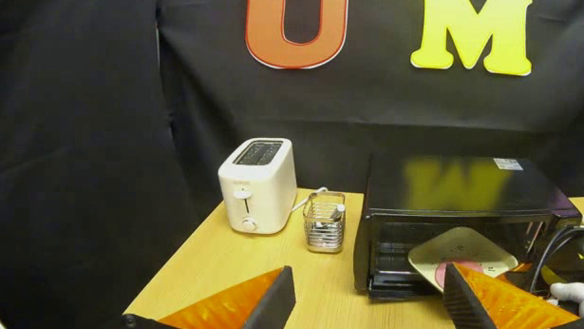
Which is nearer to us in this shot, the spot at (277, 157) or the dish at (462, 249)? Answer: The dish at (462, 249)
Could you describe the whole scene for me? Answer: A light wooden table stands in front of a black cloth backdrop with large colorful letters on it. On the table are a white toaster, a small clear container, and a black electric oven with a pale dish at its front. Two orange and black gripper fingers reach in from the bottom of the view.
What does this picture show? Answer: It shows a robot gripper's view of a wooden table with kitchen appliances set against a black backdrop.
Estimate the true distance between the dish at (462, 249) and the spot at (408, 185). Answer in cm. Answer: ~14.3 centimetres
